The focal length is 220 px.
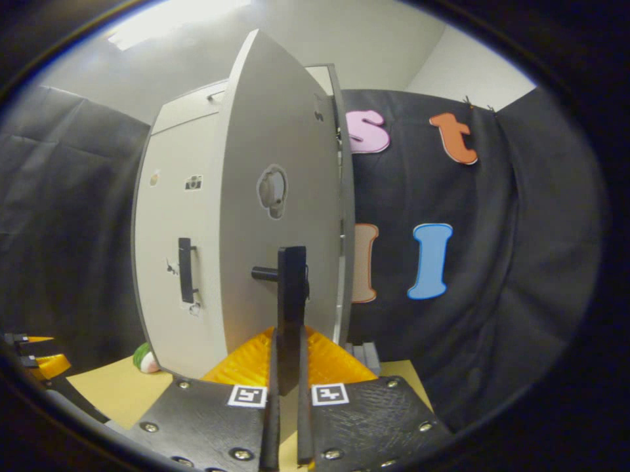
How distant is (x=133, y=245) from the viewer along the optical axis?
0.199 meters

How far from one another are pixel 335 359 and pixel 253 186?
0.452 feet

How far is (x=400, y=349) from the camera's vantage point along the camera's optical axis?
0.418m

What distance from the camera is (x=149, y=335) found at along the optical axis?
193 mm

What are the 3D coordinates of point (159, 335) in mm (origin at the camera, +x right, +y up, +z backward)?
(-198, -150, -189)

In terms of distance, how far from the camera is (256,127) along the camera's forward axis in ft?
0.470

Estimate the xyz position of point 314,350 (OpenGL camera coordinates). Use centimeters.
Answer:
(0.2, -7.4, -10.5)

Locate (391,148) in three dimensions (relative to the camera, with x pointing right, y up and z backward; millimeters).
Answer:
(180, 225, -421)

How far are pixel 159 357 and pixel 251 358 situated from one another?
0.246 m

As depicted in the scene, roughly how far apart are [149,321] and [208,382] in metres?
0.227

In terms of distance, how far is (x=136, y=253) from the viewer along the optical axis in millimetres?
197

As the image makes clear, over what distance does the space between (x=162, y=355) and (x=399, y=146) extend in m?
0.636

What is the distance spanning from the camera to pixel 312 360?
3.67 inches

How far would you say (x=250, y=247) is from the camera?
141 mm

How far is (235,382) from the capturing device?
0.222 ft

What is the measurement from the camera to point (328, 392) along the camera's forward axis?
61 mm
